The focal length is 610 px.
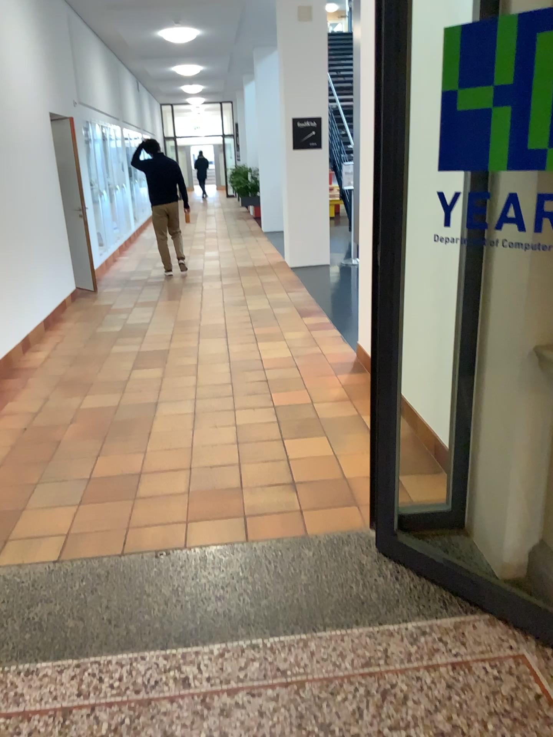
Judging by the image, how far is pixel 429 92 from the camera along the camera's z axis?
2.85 m

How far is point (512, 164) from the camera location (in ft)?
5.46

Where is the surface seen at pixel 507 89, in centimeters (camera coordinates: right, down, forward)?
(61, -72, 163)

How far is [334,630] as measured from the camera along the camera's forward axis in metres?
2.02

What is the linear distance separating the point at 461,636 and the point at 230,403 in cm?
226

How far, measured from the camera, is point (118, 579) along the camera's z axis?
91.4 inches

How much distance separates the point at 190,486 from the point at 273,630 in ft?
3.43

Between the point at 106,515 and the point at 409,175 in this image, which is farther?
the point at 409,175

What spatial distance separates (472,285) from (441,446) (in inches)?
49.9

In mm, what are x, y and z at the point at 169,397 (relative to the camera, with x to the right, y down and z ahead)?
(-707, 248, 4117)

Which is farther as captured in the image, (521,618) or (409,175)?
(409,175)

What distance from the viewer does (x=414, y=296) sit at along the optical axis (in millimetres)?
3289

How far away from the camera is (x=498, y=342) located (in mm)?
2094

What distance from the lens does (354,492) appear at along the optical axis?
2.85 metres

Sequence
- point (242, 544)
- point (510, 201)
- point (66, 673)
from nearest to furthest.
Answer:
point (510, 201) < point (66, 673) < point (242, 544)

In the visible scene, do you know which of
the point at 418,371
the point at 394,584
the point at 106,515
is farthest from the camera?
the point at 418,371

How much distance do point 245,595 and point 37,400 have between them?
256cm

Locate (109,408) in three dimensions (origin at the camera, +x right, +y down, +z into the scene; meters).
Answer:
(-1.08, 0.31, 3.98)

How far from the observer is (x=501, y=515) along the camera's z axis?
7.19ft

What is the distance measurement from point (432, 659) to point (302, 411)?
202 centimetres

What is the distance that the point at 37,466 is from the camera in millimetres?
3238

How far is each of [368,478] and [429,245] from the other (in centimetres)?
138

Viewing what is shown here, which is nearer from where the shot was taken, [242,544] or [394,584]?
[394,584]
